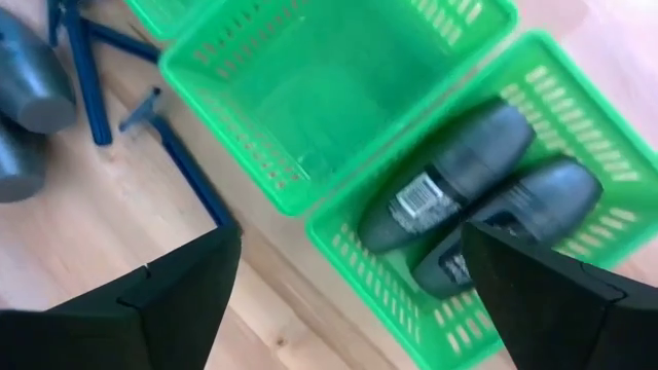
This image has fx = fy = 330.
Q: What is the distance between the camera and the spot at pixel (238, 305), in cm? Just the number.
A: 23.9
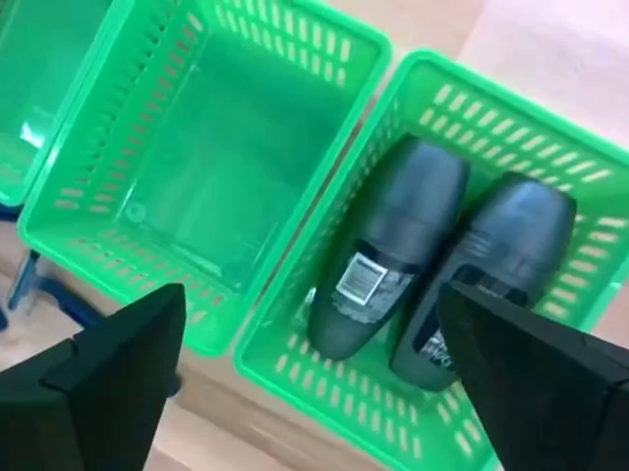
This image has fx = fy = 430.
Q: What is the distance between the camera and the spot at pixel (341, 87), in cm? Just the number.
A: 22.1
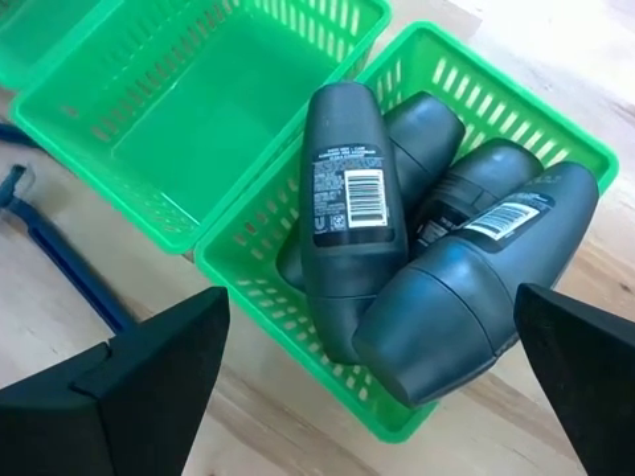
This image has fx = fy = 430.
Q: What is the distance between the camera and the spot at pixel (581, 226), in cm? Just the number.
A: 14.9
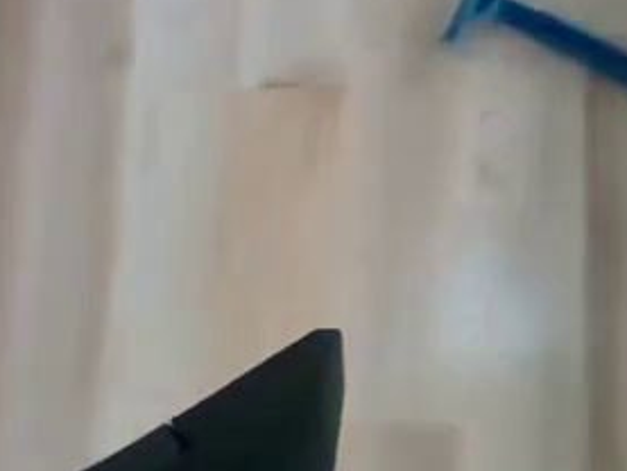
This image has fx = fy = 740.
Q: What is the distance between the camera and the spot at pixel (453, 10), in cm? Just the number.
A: 26.7
